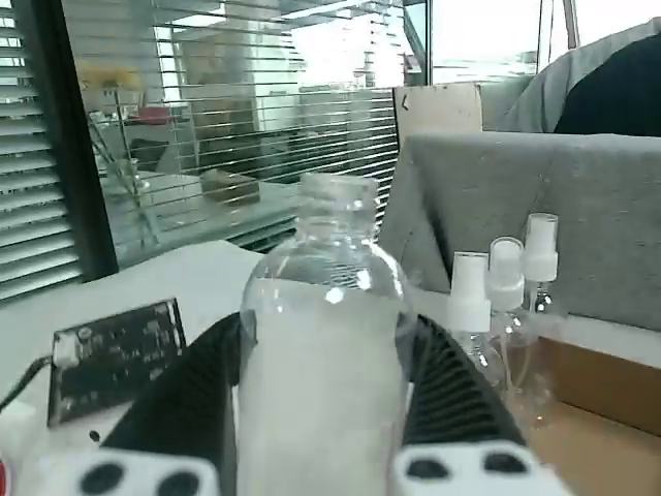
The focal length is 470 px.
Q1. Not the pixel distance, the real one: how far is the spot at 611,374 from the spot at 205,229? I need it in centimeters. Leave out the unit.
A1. 74.1

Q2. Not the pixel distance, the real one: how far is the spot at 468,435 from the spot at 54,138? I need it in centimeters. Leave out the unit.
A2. 72.5

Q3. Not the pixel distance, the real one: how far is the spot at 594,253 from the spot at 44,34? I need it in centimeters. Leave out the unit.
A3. 71.8

